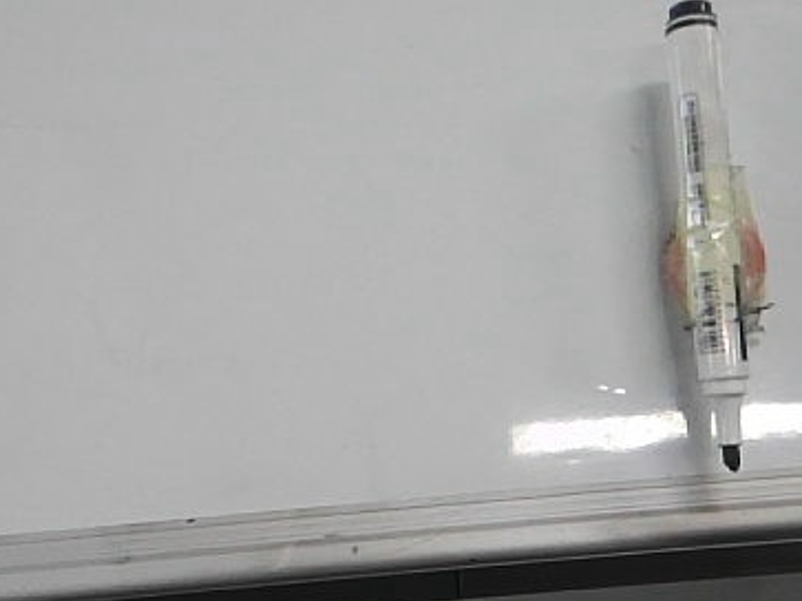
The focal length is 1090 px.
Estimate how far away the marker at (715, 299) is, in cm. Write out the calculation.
Physical span: about 13.6 cm
Edges: (682, 3), (735, 471)
Span in the image = sqrt((735 - 682)^2 + (471 - 3)^2) = 471 px
Distance from the camera = focal length * physical span / span in the image = 1090 * 13.6 / 471 = 31.5 cm
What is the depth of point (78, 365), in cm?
32.4
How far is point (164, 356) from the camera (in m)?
0.325
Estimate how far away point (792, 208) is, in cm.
33.6
